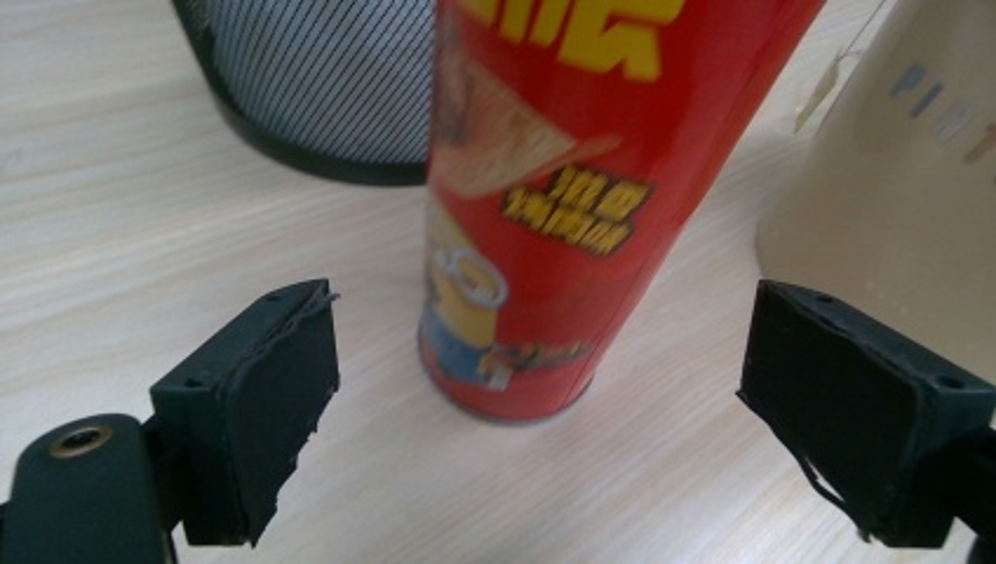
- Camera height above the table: 17.1 centimeters
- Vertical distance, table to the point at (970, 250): 7.2 centimeters
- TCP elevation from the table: 8.1 centimeters
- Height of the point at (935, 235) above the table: 6.9 centimeters
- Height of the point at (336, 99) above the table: 4.7 centimeters
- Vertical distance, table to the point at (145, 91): 0.0 centimeters
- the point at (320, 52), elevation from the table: 6.7 centimeters
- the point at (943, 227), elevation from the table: 7.3 centimeters
